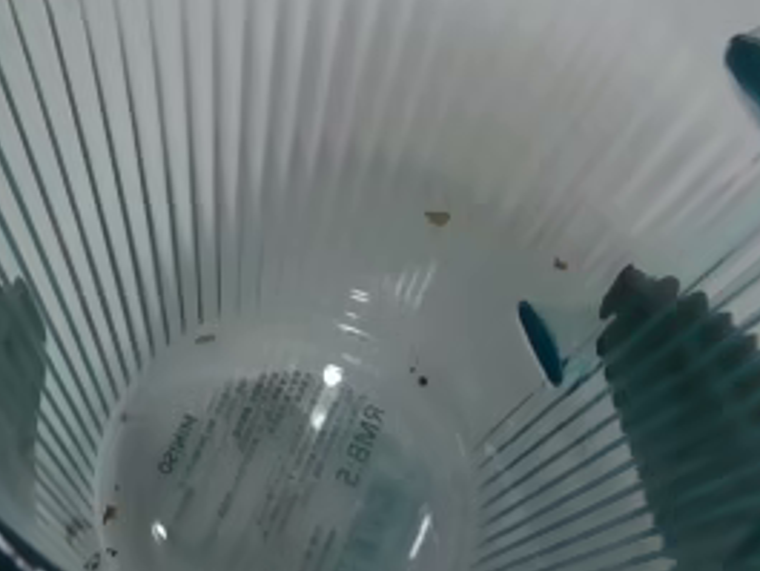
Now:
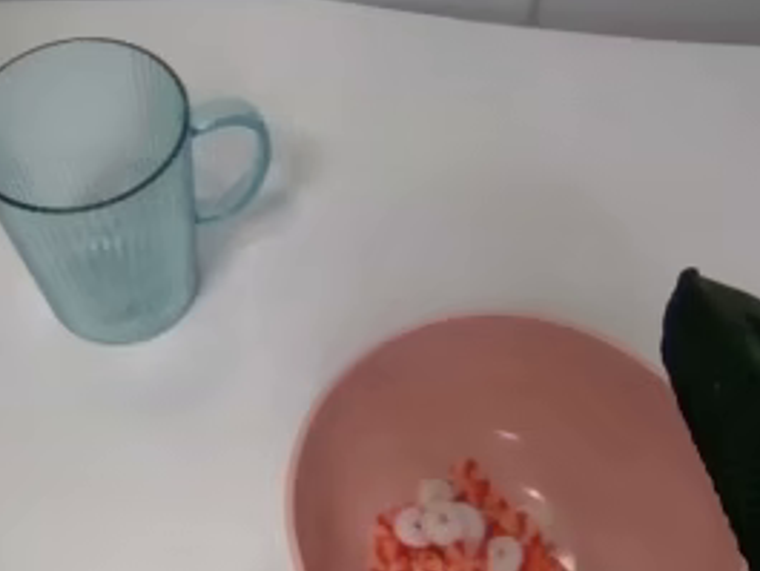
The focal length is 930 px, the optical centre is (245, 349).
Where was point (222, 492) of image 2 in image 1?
out of view
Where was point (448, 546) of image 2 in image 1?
out of view
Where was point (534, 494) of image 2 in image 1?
out of view
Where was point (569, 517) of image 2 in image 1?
out of view
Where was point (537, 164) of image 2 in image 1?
out of view
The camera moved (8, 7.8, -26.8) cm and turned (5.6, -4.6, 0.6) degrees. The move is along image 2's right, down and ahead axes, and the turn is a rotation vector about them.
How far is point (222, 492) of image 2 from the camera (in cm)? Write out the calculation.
Same point in image 1: out of view, so can't triangulate
Depth by eye ≈ 38.3 cm
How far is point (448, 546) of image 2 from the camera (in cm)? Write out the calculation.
Same point in image 1: out of view, so can't triangulate
Depth by eye ≈ 34.1 cm
